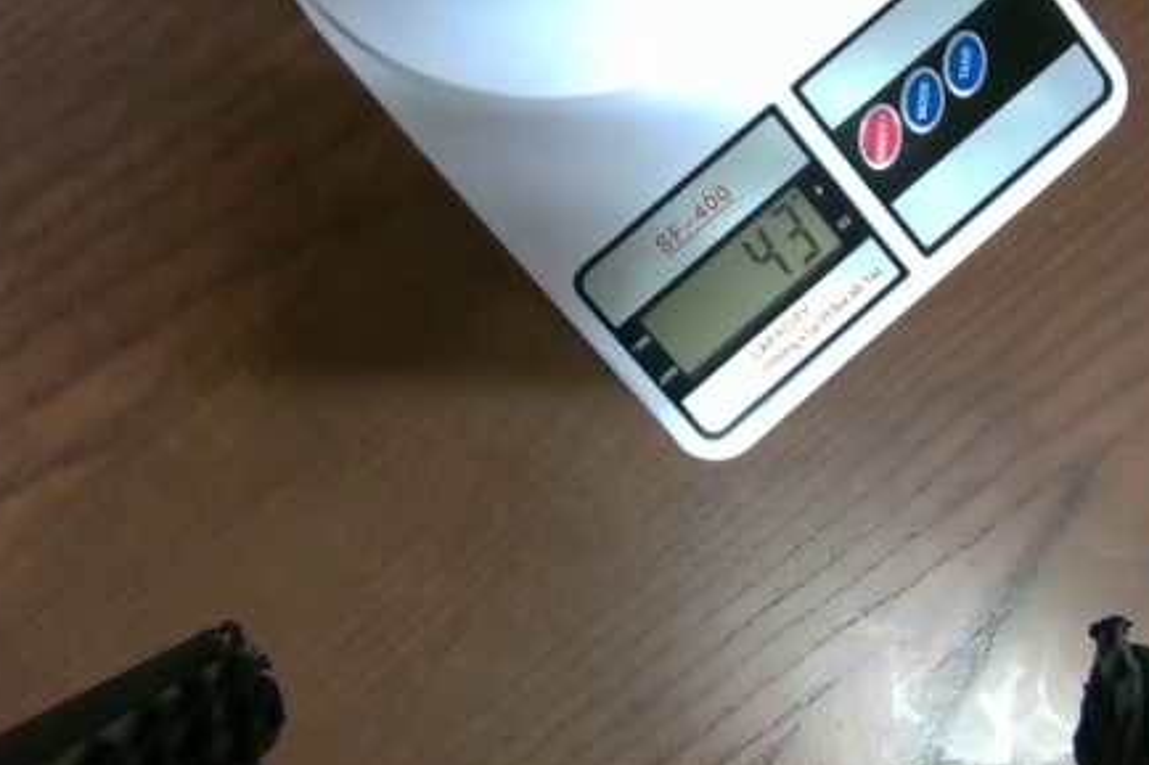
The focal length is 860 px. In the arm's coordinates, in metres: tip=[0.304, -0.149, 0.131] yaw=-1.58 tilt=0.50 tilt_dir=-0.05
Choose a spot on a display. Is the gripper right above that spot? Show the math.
Display: at (774, 252)
Going straight down, the gripper lands at: (669, 532)
Error right in the image ≈ 0.026 m
Error up in the image ≈ 0.073 m
Image right, in the arm's axes = (cos(yaw), sin(yaw)) = (cos(-1.58), sin(-1.58)) = (-0.009, -1.000)
Image up, in the arm's axes = (-sin(yaw), cos(yaw)) = (1.000, -0.009)
Move = error right × image right + error up × image up = 0.026 × (-0.009, -1.000) + 0.073 × (1.000, -0.009) = (0.073, -0.027) m
Target = tip + move = (0.304, -0.149) + (0.073, -0.027) = (0.377, -0.176) m
Distance to move = √(0.073² + (-0.027)²) = 0.078 m
Lined up (within 0.02 m)? 0.078 ≥ 0.02, so no
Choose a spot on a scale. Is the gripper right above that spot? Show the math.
Scale: at (745, 104)
Going straight down, the gripper lands at: (669, 532)
Error right in the image ≈ 0.018 m
Error up in the image ≈ 0.109 m
Image right, in the arm's axes = (cos(yaw), sin(yaw)) = (cos(-1.58), sin(-1.58)) = (-0.009, -1.000)
Image up, in the arm's axes = (-sin(yaw), cos(yaw)) = (1.000, -0.009)
Move = error right × image right + error up × image up = 0.018 × (-0.009, -1.000) + 0.109 × (1.000, -0.009) = (0.109, -0.019) m
Target = tip + move = (0.304, -0.149) + (0.109, -0.019) = (0.413, -0.168) m
Distance to move = √(0.109² + (-0.019)²) = 0.111 m
Lined up (within 0.02 m)? 0.111 ≥ 0.02, so no
